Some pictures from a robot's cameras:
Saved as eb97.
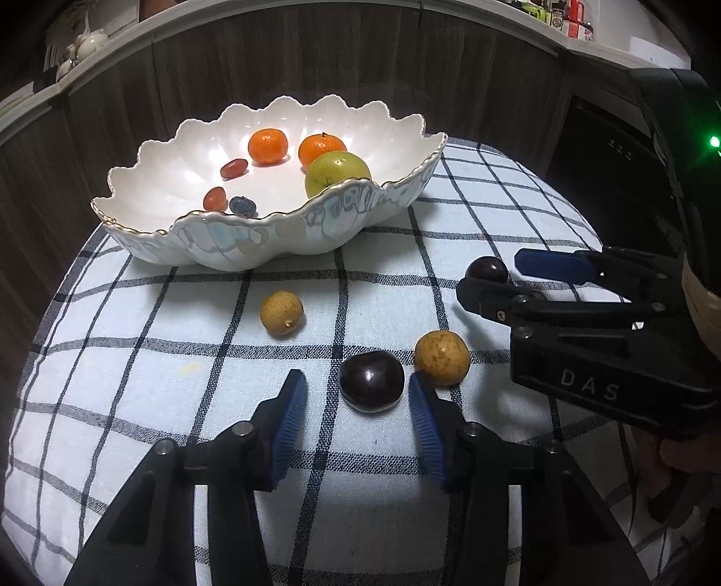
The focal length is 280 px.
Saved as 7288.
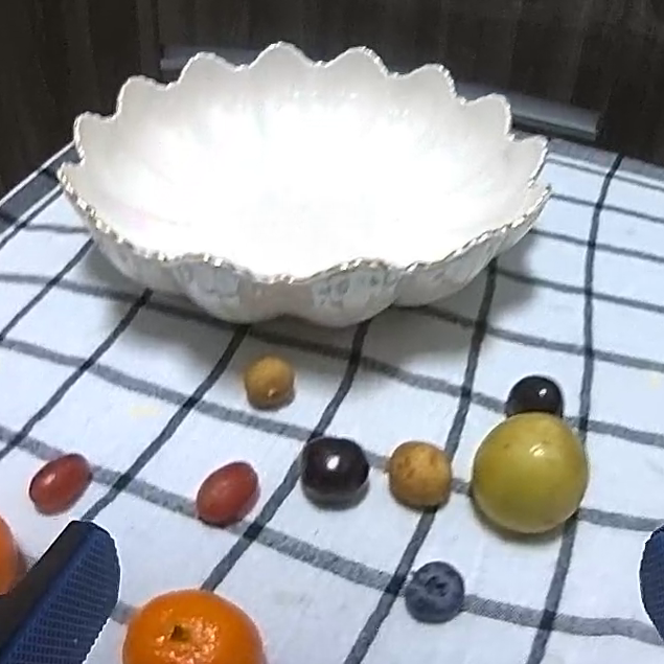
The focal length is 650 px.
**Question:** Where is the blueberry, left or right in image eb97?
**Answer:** left

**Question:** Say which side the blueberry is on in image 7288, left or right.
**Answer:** right

